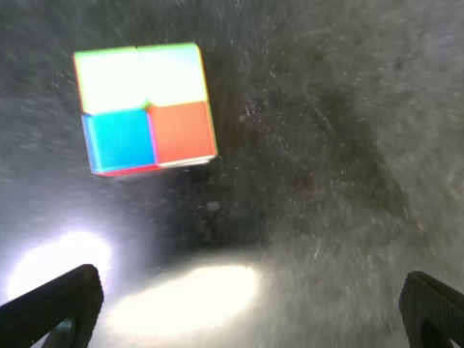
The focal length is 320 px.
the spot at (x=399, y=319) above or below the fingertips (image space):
below
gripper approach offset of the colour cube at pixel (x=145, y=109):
2in
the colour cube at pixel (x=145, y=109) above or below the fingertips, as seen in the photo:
above
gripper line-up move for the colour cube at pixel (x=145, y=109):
2in left, then 1in up
